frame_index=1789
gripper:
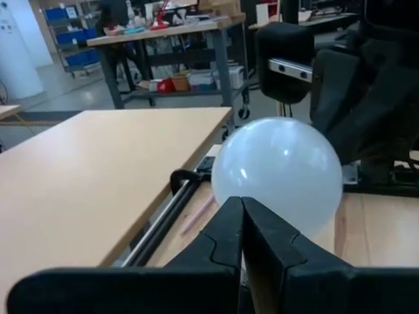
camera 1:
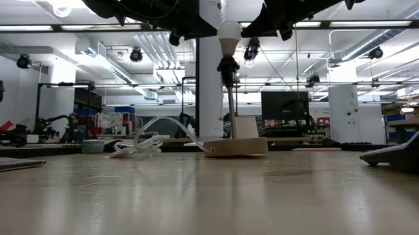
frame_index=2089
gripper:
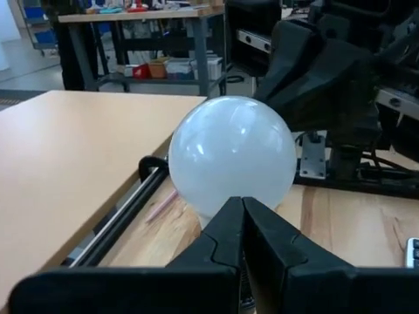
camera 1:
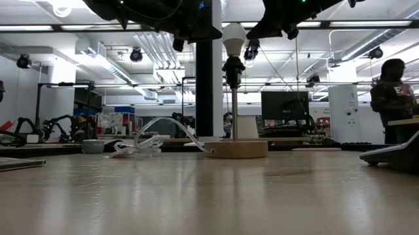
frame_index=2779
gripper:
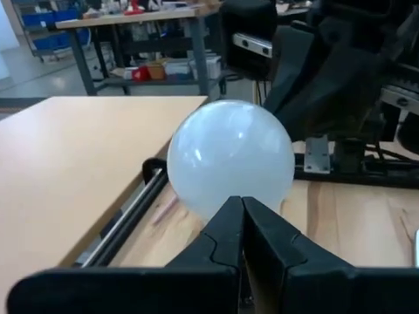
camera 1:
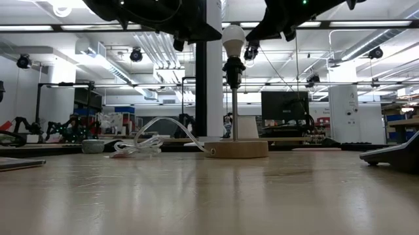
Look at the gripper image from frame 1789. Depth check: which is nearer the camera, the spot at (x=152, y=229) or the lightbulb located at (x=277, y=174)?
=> lightbulb located at (x=277, y=174)
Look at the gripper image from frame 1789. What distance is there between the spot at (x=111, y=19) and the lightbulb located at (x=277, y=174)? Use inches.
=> 109.3
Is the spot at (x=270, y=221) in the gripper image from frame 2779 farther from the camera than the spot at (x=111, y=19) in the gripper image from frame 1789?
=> No.
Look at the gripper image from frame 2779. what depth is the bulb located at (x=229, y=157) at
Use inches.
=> 5.2
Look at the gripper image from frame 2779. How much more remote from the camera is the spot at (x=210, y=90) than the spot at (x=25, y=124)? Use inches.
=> 58.0
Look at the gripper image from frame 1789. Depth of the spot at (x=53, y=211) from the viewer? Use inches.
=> 24.9
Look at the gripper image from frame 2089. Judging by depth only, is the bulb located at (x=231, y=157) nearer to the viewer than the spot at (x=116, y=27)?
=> Yes.
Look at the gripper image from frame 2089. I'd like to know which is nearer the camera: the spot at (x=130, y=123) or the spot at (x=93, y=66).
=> spot at (x=130, y=123)
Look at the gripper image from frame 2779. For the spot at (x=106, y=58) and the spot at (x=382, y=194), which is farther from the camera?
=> spot at (x=106, y=58)
